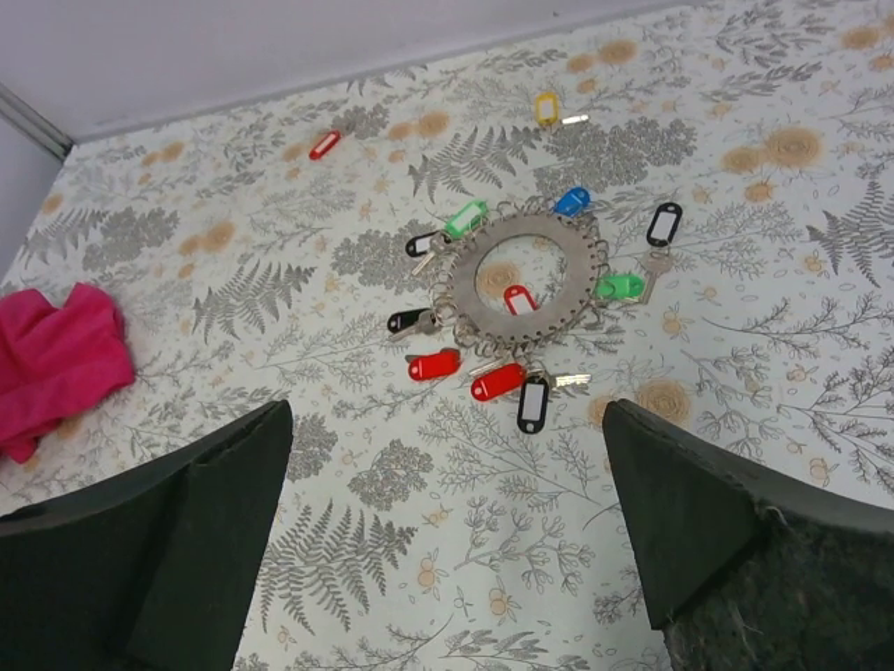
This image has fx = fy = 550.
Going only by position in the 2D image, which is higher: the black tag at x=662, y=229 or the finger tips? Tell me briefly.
The black tag at x=662, y=229 is higher in the 2D image.
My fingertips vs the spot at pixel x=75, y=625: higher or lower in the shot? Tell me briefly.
The fingertips are higher in the shot.
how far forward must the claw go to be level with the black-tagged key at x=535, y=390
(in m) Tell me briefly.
0.174 metres.
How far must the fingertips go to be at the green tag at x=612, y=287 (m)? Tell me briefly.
0.348 metres.
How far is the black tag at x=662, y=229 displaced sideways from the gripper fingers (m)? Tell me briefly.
Best guess: 0.184 metres right.
